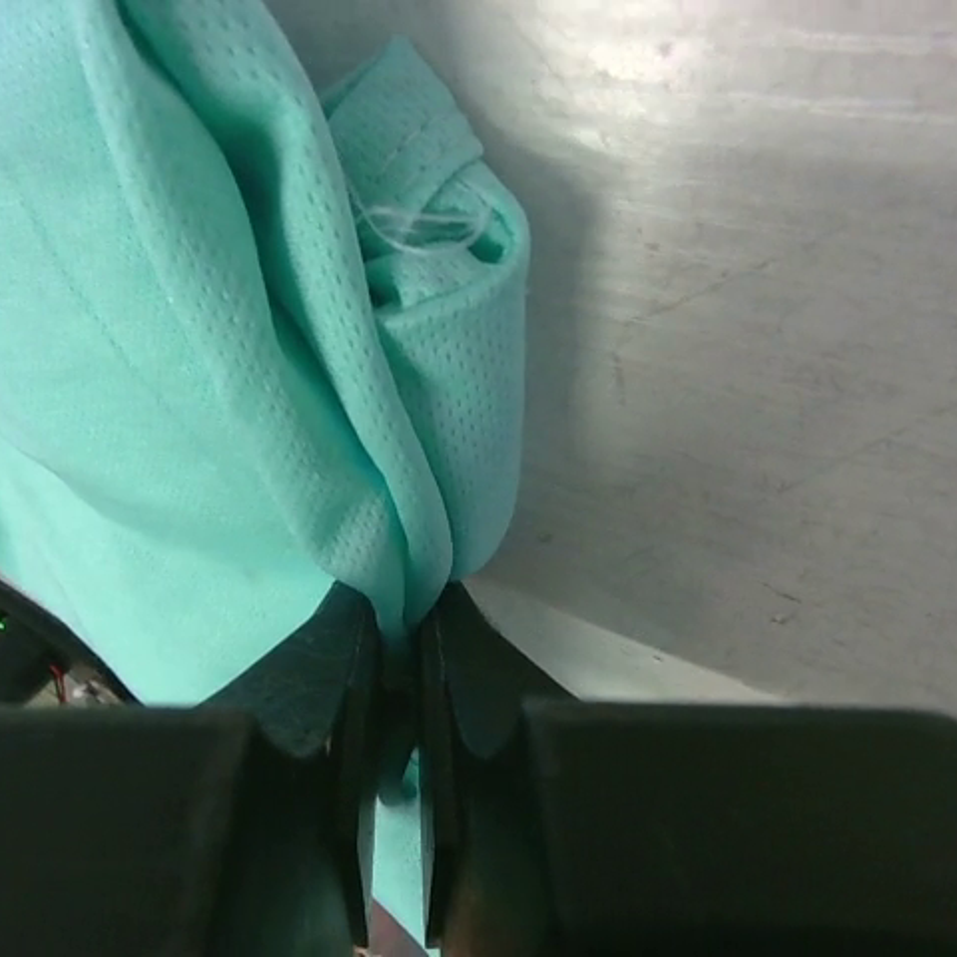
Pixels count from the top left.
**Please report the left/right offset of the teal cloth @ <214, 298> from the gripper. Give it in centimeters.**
2.1 to the left

